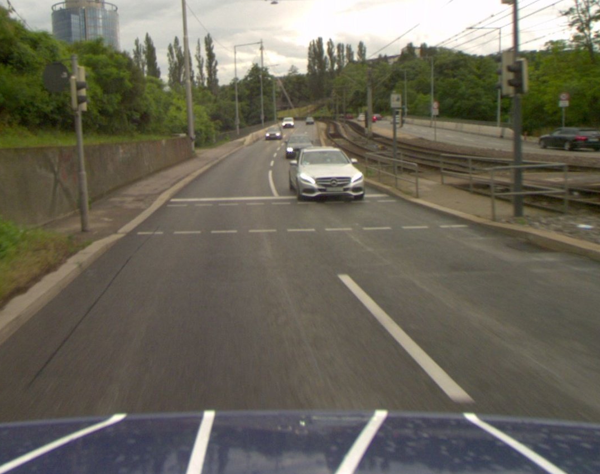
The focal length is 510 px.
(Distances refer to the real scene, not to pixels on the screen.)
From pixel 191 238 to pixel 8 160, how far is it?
3682 mm

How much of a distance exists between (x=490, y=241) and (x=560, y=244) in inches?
41.5

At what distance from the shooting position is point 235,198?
16409 mm

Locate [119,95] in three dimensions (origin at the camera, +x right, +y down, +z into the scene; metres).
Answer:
(-7.26, -5.54, 18.72)

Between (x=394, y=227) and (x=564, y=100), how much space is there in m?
37.8

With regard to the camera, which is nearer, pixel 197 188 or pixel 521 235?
pixel 521 235

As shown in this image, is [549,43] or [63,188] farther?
[549,43]

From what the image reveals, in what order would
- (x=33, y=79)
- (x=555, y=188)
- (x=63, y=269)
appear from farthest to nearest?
(x=555, y=188)
(x=33, y=79)
(x=63, y=269)

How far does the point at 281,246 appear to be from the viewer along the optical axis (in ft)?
30.2

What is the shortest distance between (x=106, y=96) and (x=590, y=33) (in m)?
40.7

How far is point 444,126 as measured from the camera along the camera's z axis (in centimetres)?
6915

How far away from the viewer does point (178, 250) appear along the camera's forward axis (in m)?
8.28

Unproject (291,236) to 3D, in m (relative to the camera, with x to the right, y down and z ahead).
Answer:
(-0.27, -0.04, 10.06)

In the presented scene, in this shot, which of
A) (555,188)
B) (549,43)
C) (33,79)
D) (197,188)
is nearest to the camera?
(33,79)

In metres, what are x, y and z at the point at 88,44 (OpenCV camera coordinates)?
(-9.38, -8.41, 20.19)

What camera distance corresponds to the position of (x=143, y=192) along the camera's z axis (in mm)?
16193

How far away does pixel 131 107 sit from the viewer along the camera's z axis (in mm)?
22226

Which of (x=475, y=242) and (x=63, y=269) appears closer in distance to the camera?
(x=63, y=269)

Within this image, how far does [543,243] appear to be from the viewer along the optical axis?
8845 millimetres

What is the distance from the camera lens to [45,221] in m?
9.96

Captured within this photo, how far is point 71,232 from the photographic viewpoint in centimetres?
1004

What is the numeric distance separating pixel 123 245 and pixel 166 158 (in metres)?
16.3

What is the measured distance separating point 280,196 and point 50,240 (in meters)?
9.44
